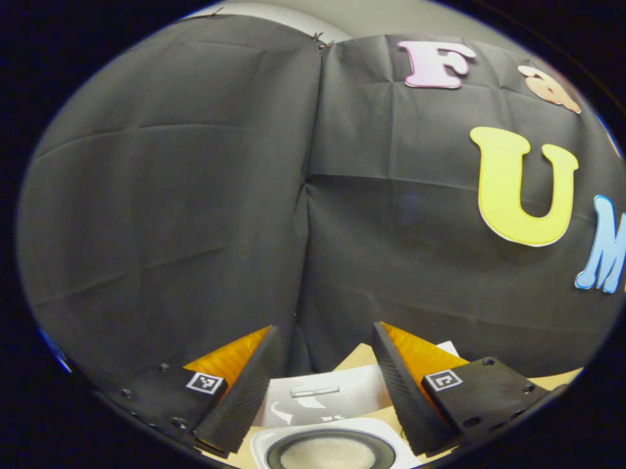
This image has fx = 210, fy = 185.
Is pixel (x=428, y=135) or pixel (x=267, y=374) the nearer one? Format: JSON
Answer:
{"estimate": "pixel (x=267, y=374)"}
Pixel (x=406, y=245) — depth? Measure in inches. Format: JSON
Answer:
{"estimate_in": 21.0}
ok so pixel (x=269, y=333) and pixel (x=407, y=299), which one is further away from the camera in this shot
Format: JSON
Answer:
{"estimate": "pixel (x=407, y=299)"}
